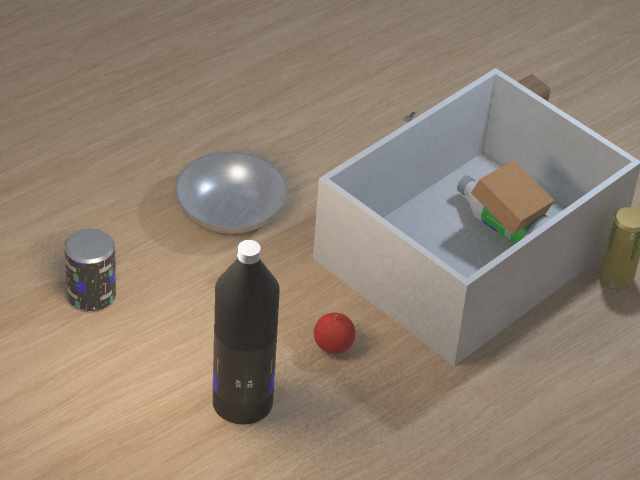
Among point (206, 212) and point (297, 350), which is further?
point (206, 212)

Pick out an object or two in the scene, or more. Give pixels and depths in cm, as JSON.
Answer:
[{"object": "box", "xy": [512, 196], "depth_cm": 289.2}, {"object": "can", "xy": [90, 269], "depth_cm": 275.6}]

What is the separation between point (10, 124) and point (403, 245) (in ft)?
2.517

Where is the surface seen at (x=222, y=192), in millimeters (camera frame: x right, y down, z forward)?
(-157, -76, 3020)

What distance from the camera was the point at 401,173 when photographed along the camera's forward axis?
2966 millimetres

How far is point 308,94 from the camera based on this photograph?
321.5 cm

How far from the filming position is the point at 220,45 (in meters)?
3.297

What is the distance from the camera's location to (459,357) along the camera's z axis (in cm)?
278.3

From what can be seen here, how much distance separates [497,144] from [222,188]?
461mm

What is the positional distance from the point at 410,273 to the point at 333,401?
219 millimetres

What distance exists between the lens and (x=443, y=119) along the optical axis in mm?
2970

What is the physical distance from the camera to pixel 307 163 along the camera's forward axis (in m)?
3.088

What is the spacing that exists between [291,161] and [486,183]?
1.200 feet

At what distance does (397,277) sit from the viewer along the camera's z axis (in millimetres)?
2785

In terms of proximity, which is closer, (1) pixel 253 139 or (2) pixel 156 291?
(2) pixel 156 291

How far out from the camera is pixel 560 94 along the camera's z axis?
10.674ft

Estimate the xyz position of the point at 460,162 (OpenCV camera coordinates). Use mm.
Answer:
(231, -127, 3091)

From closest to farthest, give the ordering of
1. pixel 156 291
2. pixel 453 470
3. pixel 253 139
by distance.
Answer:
1. pixel 453 470
2. pixel 156 291
3. pixel 253 139
